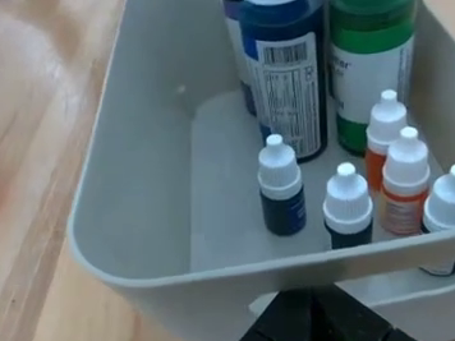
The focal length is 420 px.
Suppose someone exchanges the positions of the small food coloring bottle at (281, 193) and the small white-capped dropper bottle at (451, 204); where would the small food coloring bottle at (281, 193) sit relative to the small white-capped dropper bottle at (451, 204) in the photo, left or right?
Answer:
right
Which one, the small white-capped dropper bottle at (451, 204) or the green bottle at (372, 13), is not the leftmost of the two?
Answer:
the small white-capped dropper bottle
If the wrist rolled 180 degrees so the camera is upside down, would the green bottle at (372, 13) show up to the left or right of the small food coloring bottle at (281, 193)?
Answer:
left
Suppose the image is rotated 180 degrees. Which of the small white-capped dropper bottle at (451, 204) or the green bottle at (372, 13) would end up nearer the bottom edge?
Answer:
the green bottle
